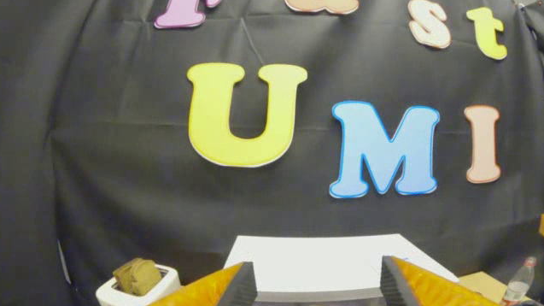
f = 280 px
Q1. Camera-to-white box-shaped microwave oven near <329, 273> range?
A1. 452 millimeters

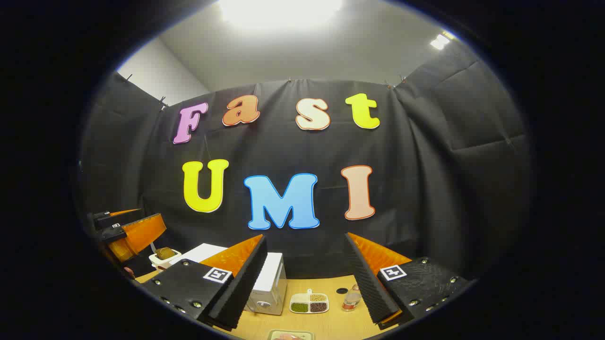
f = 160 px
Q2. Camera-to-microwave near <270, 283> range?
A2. 337 millimeters

